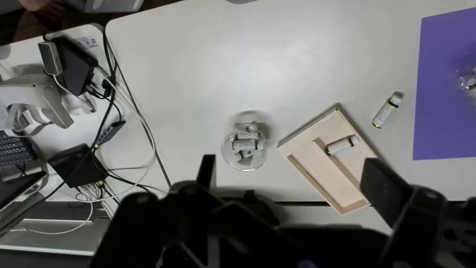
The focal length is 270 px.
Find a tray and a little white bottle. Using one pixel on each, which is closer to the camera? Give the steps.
Tray: at (306, 133), depth ≈ 66.9 cm
Little white bottle: at (387, 110), depth ≈ 60.2 cm
Compare the depths: 60.2 < 66.9
Answer: little white bottle
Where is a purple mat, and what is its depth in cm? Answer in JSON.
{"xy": [440, 115], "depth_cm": 60.1}
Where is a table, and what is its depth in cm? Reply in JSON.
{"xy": [200, 82], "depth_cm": 68.8}
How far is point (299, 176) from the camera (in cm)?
77.6
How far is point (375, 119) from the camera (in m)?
0.632
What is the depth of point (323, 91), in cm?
63.2
